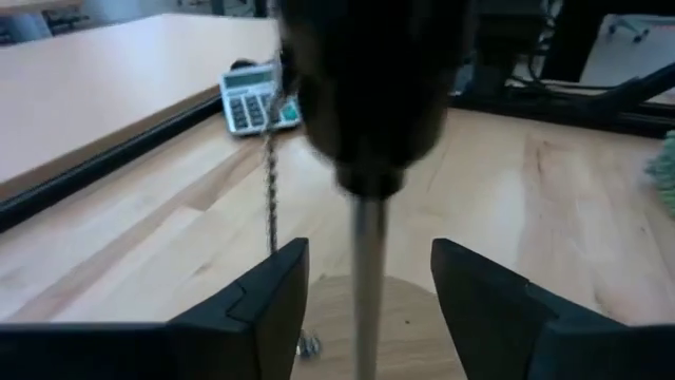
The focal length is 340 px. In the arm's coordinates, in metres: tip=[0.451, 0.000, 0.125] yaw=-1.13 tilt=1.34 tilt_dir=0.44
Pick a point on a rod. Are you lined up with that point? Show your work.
Rod: at (369, 207)
Spot straight below the gripper: below the picture
Gap right in the picture ≈ -0.003 m
Gap up in the picture ≈ -0.012 m, after correcting for the viewing angle (in raw pixels, the point is above the landing spot)
Picture right, in the arm's axes = (cos(yaw), sin(yaw)) = (cos(-1.13), sin(-1.13)) = (0.427, -0.904)
Picture up, in the arm's axes = (-sin(yaw), cos(yaw)) = (0.904, 0.427)
Move = gap right * picture right + gap up * picture up = -0.003 * (0.427, -0.904) + (-0.012) * (0.904, 0.427) = (-0.012, -0.002) m
Target = tip + move = (0.451, 0.000) + (-0.012, -0.002) = (0.439, -0.002) m
Distance to move = sqrt((-0.012)^2 + (-0.002)^2) = 0.012 m
Lined up (within 0.02 m)? 0.012 < 0.02, so yes
